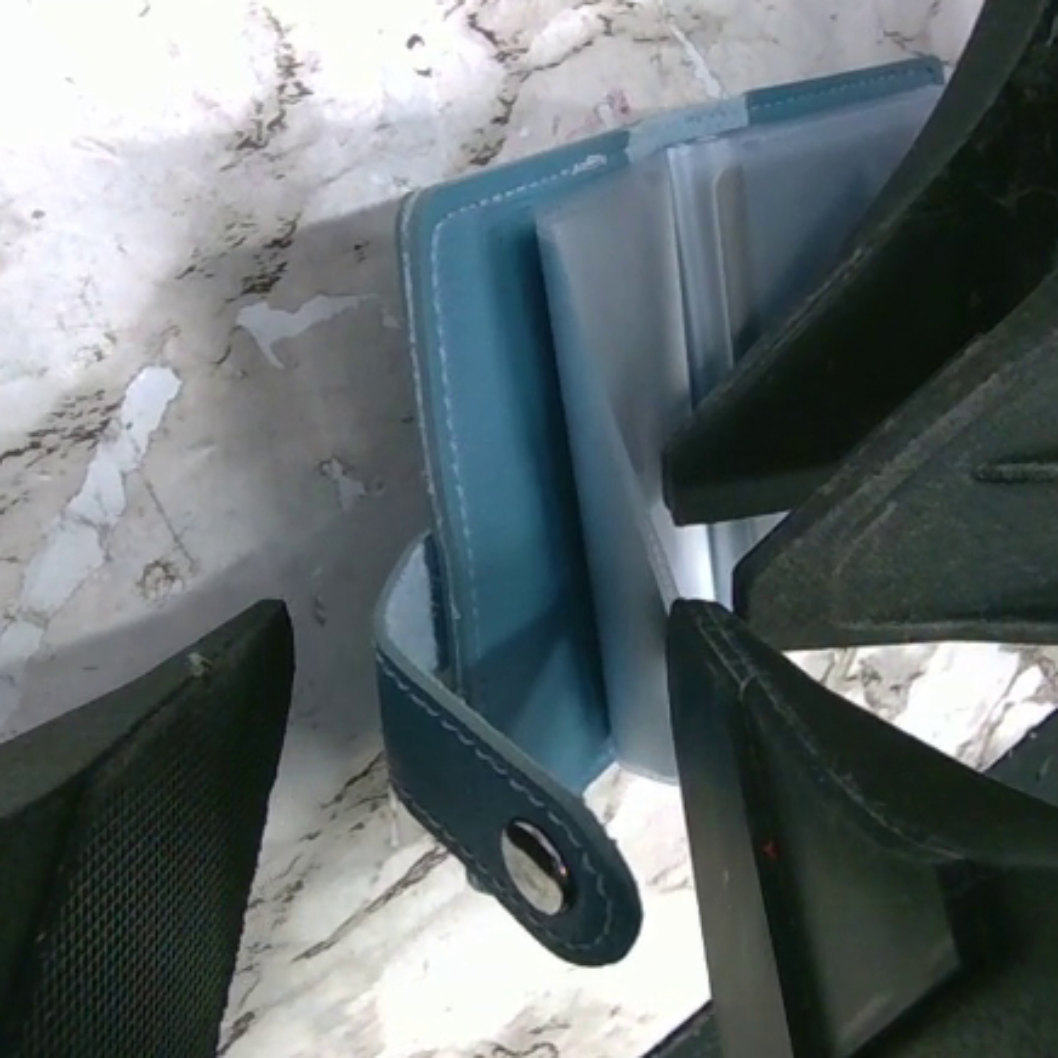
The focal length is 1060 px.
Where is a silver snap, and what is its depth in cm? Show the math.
Position in the image: (539, 877)
Edge pixels: (512, 821), (557, 913)
Span in pixels = √((557 − 512)² + (913 − 821)²) = 102 px
Physical span ≈ 1.2 cm
Depth = focal length × physical span ÷ span in pixels = 1060 × 1.2 ÷ 102 = 12.5 cm
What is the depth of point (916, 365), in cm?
17.2
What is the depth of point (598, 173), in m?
0.147
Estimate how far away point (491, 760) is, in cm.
11.9
